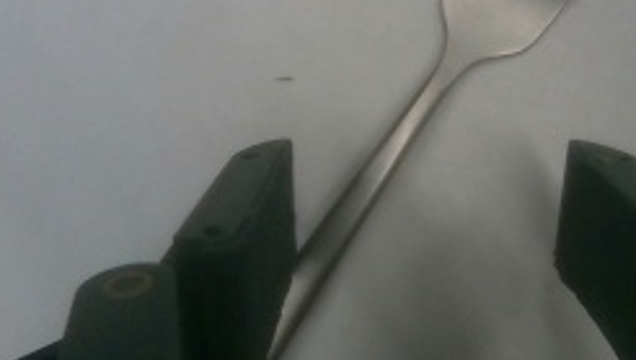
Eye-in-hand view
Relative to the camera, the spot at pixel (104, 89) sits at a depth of 0.12 m.
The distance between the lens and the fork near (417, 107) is 0.11 m.
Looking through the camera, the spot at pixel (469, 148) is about 0.11 m away.
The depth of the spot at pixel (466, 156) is 0.11 m.
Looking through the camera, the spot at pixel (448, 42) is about 0.11 m away.
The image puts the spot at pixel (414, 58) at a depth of 0.12 m.
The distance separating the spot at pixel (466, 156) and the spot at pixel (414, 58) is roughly 0.02 m.
